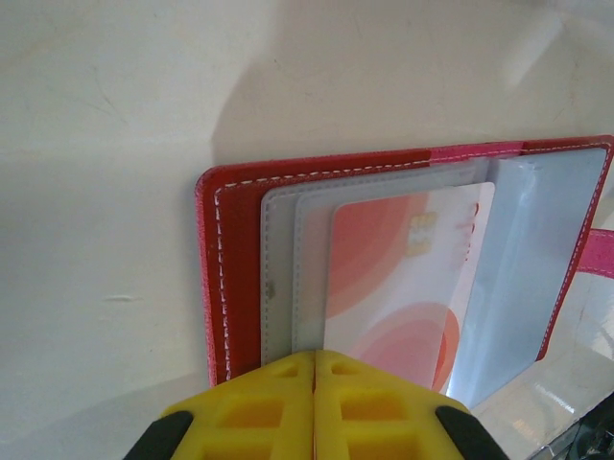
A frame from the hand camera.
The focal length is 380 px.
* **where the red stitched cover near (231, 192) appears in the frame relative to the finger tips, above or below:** above
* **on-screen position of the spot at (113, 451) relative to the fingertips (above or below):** below
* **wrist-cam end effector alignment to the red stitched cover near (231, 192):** 0.015 m to the left and 0.048 m up
